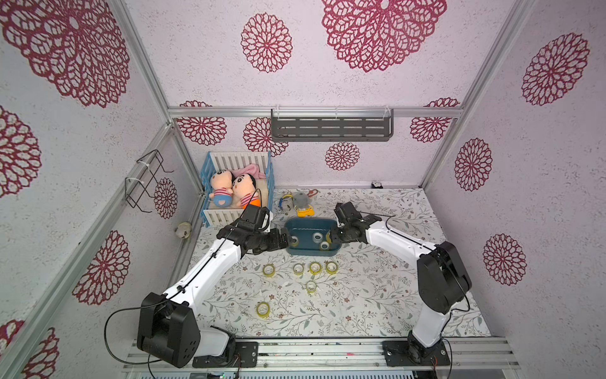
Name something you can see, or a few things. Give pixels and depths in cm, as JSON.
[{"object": "large yellow tape roll", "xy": [269, 270], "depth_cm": 94.5}, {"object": "pink blanket", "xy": [253, 169], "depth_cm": 112.6}, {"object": "blue plush doll", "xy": [222, 181], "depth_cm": 107.4}, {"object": "metal base rail", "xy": [276, 356], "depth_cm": 77.0}, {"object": "grey plush toy blue straps", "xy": [286, 202], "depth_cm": 111.2}]
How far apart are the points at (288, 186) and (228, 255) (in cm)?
78.2
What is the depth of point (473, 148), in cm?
93.3
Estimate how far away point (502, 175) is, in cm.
80.2
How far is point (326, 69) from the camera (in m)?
0.848
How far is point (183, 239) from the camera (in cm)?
108.1
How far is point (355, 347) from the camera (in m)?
0.789
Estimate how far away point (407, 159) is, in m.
1.164
